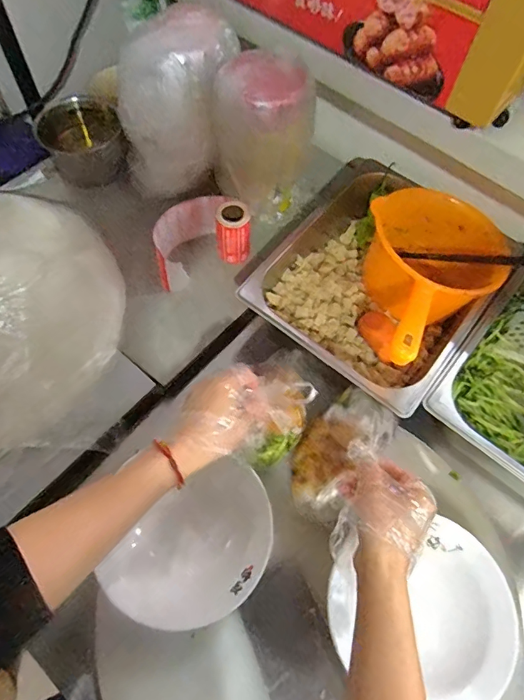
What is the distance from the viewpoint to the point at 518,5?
415 millimetres

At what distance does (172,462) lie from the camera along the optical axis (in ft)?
1.369

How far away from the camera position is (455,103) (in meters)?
0.503

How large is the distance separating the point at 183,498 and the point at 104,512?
0.641 ft

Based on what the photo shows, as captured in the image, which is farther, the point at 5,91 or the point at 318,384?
the point at 5,91

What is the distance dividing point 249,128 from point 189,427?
39.7 centimetres

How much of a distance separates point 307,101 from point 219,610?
23.40 inches

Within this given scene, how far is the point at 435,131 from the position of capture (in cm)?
64.1

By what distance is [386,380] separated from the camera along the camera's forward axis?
605 millimetres

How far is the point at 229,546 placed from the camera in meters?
0.521

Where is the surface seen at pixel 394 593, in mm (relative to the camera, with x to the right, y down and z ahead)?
(103, 189, 361)

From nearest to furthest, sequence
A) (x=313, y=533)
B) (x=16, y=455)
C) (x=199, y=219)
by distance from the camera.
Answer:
(x=16, y=455)
(x=313, y=533)
(x=199, y=219)

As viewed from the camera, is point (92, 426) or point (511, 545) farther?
point (511, 545)

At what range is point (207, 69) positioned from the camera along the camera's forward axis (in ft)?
2.023

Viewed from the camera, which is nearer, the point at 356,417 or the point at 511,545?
the point at 356,417

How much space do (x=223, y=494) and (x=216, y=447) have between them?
154 mm

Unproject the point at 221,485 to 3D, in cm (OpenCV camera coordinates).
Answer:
(-5.0, 16.6, 57.2)

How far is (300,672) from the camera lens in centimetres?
49.0

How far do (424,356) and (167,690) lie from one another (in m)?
0.498

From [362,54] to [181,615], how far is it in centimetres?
65.0

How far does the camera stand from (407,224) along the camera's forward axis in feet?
2.369

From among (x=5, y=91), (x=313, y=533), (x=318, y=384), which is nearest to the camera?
(x=313, y=533)

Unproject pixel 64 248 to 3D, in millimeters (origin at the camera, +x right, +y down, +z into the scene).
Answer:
(-285, -147, 671)
